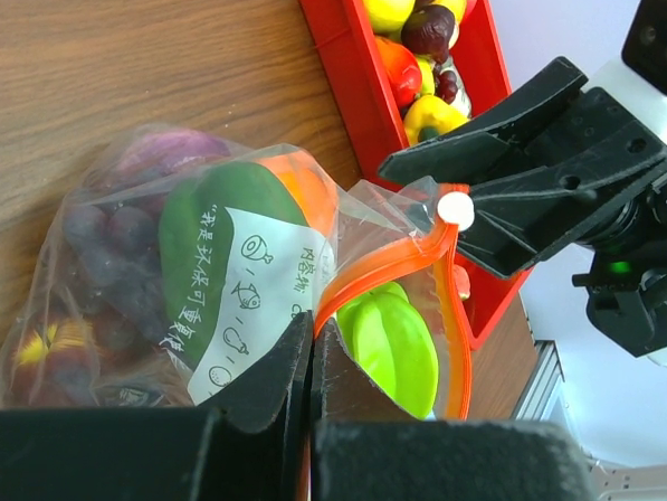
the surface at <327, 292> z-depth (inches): 6
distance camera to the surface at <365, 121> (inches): 17
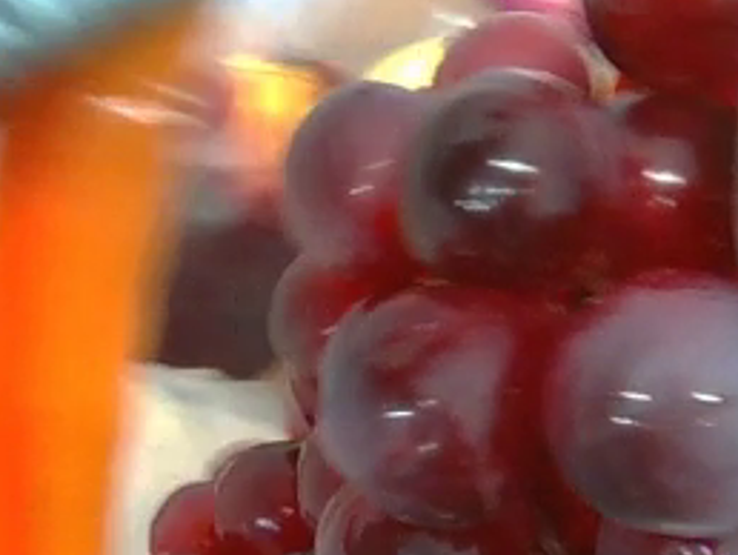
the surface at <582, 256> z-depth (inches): 4
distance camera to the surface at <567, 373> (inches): 4
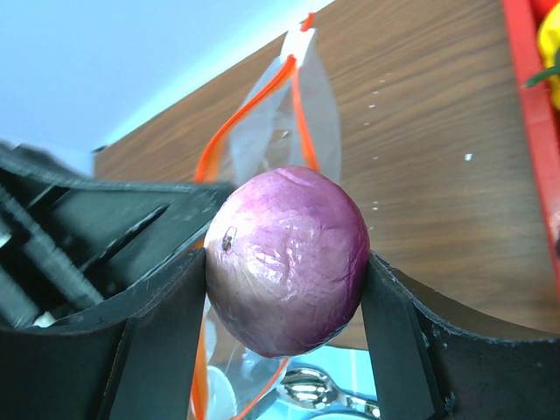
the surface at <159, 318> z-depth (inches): 3
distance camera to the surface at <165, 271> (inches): 5
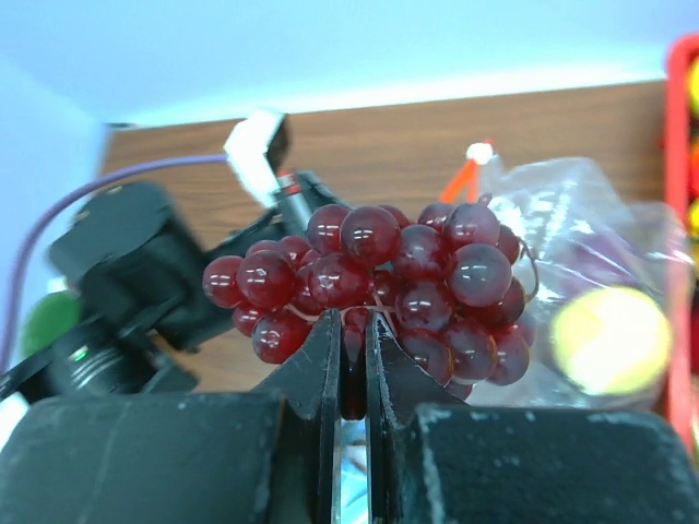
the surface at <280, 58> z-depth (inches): 21
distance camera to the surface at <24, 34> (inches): 22
